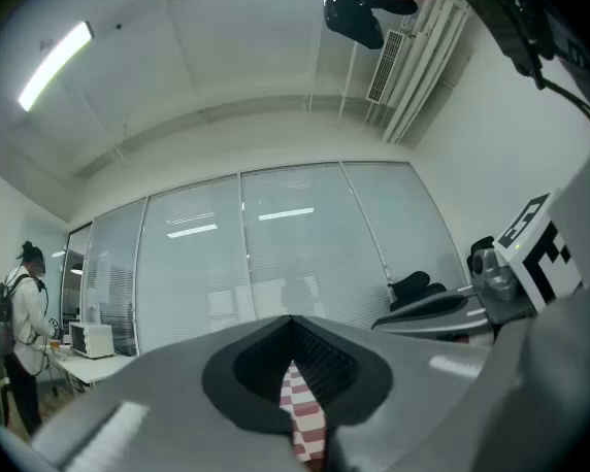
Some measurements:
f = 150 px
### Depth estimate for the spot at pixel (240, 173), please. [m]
1.39 m

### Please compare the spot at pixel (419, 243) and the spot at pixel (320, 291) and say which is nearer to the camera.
The spot at pixel (320, 291)

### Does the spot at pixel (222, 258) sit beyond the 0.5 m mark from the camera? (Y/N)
Y

